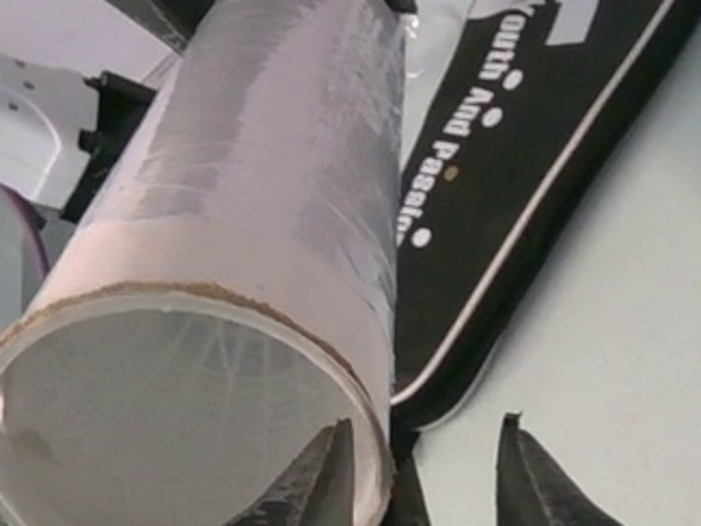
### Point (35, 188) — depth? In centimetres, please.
about 52.4 cm

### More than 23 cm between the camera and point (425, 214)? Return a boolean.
true

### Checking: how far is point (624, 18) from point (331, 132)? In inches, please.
about 12.5 in

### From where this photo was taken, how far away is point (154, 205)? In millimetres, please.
about 162 mm

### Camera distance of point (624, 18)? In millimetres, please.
about 468 mm

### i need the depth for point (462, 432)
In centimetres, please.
about 45.9 cm

